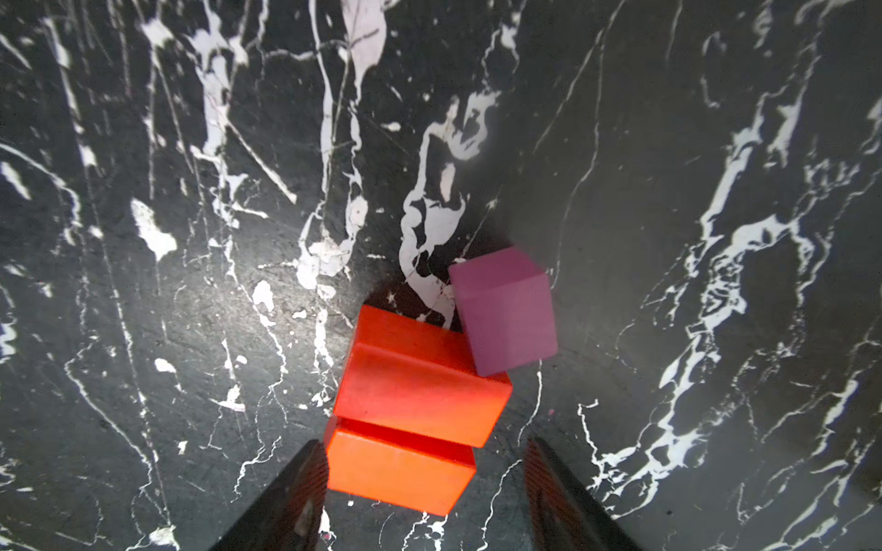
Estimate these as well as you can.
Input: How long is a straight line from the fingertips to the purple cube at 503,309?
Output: 46 millimeters.
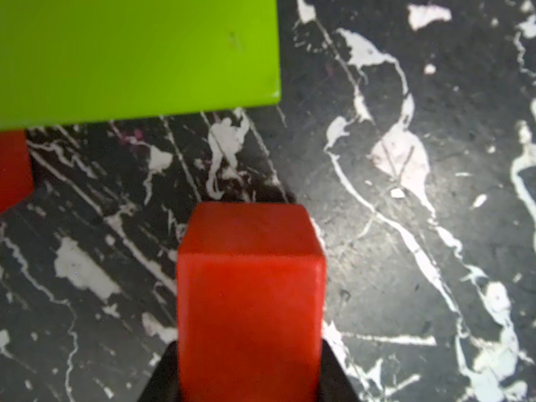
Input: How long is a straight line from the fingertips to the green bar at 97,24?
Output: 82 millimeters.
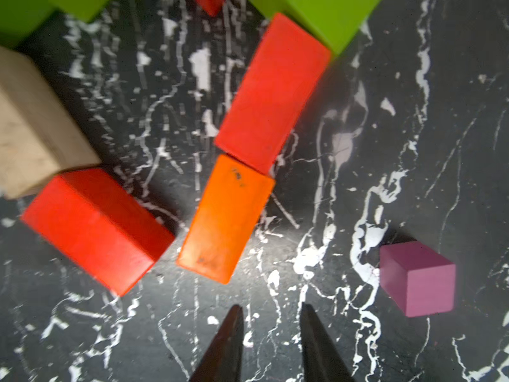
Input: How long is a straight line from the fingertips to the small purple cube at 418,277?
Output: 83 millimeters.
